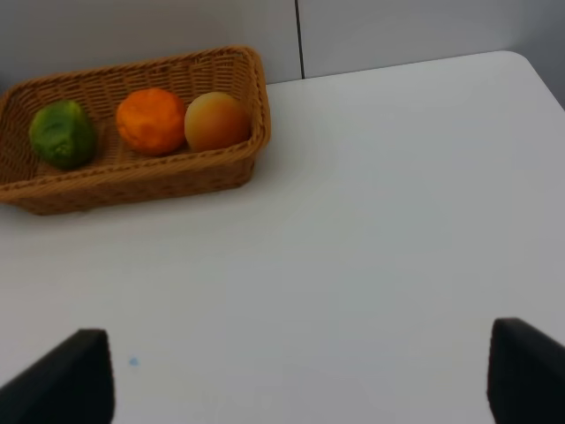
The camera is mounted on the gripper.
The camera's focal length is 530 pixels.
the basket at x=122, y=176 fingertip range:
40.4 centimeters.
